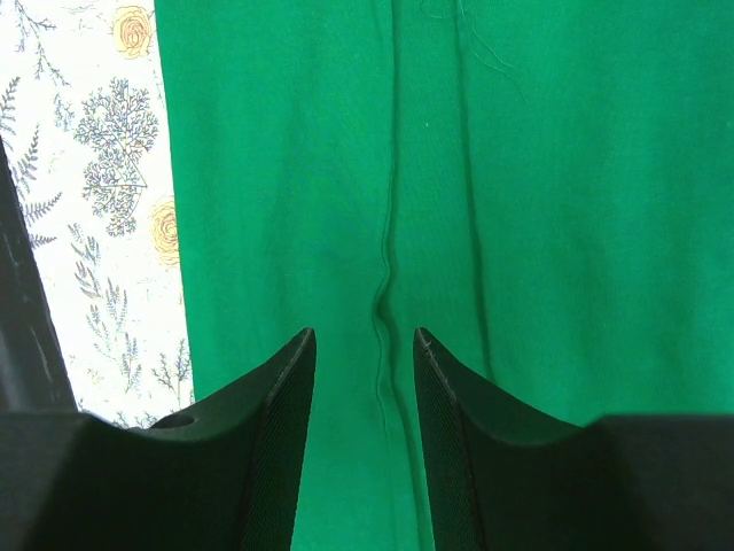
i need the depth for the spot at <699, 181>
0.16 m
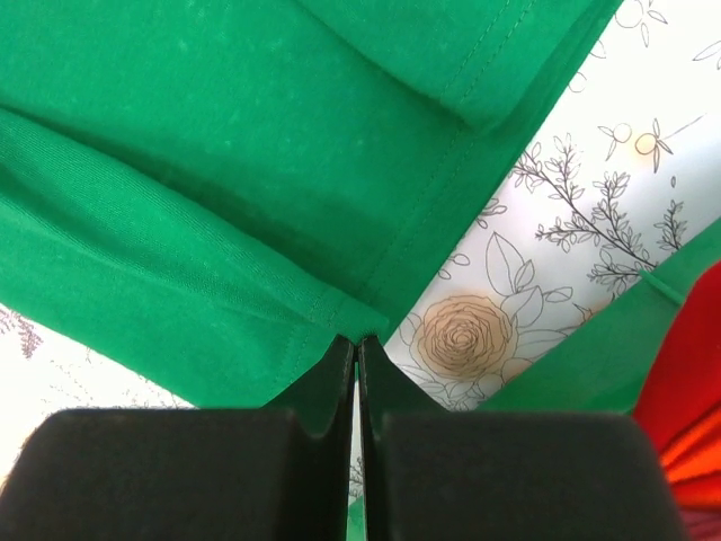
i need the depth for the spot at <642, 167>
0.15 m
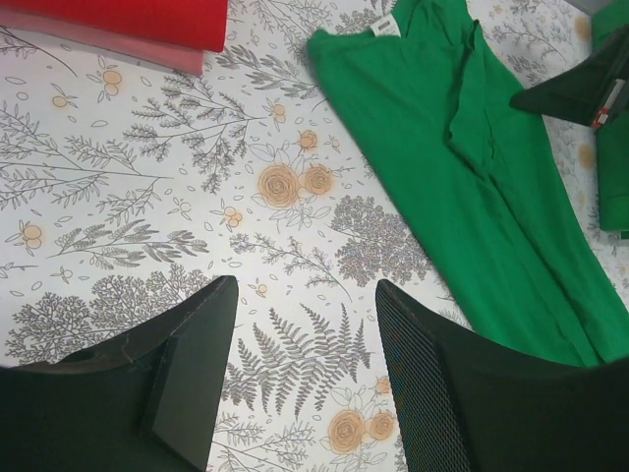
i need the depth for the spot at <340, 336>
0.37 m
